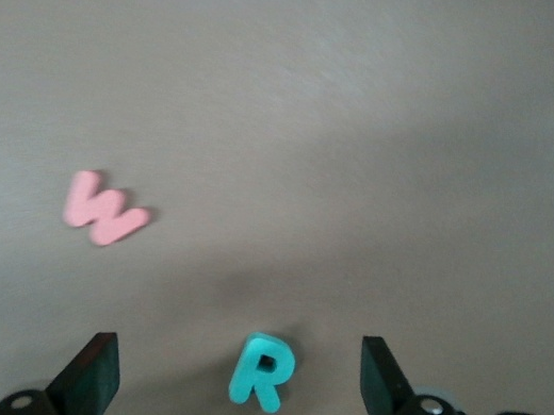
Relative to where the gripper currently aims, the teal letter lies 0.4 inches to the right and 0.8 inches down.
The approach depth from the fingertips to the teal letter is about 1.4 inches.
